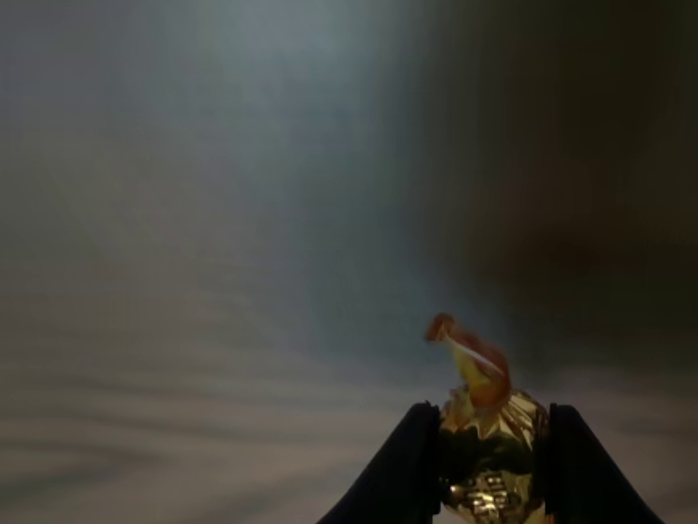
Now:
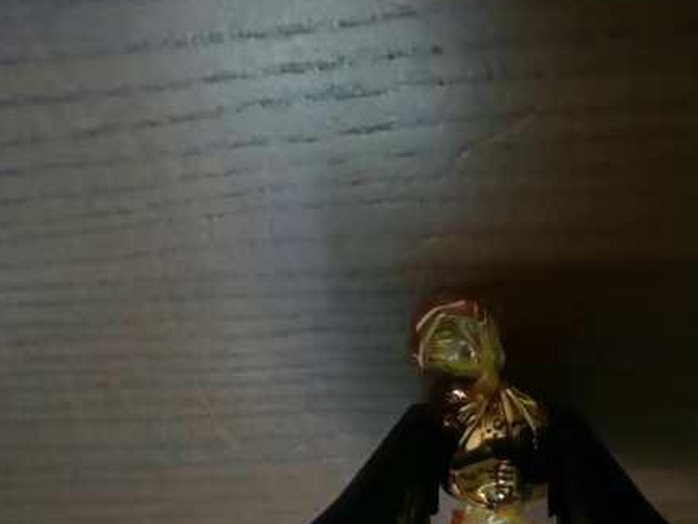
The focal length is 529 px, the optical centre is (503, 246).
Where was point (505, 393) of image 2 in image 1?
moved
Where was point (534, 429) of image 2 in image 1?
on the gripper
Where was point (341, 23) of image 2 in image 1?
out of view
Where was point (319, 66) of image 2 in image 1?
out of view
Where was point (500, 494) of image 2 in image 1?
moved
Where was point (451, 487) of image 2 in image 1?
on the gripper
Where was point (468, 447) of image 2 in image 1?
on the gripper
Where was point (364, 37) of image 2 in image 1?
out of view
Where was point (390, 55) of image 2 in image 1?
out of view
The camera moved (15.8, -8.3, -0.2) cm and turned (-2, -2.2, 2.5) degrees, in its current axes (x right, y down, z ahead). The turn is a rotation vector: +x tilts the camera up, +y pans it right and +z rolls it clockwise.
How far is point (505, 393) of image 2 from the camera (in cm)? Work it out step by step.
In image 1: it moved, so can't triangulate
Estimated depth ~ 8.4 cm
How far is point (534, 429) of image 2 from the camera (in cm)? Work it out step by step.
In image 1: it moves with the camera, so can't triangulate
Estimated depth ~ 8.3 cm
